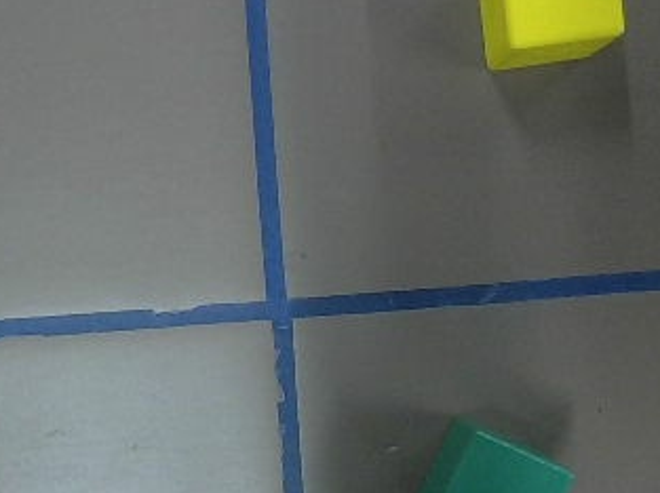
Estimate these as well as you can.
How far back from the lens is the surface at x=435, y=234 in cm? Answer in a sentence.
From where the picture was taken, the surface at x=435, y=234 is about 49.2 cm away.
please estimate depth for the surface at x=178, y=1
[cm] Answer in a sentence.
The distance between the lens and the surface at x=178, y=1 is 48.7 cm.
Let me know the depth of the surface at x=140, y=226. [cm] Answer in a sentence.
The range from the camera to the surface at x=140, y=226 is 48.4 cm.
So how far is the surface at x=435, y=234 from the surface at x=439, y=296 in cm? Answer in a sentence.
Taking depth into account, the surface at x=435, y=234 and the surface at x=439, y=296 are 3.0 cm apart.
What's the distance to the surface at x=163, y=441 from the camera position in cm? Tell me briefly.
The depth at the surface at x=163, y=441 is 48.2 cm.
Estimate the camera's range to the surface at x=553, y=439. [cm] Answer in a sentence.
Relative to the camera, the surface at x=553, y=439 sits at a depth of 49.4 cm.
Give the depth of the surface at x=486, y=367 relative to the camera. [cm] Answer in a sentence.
Measured from the camera, the surface at x=486, y=367 is 49.3 cm away.
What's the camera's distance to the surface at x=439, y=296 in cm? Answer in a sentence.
The camera is separated from the surface at x=439, y=296 by 49.2 cm.
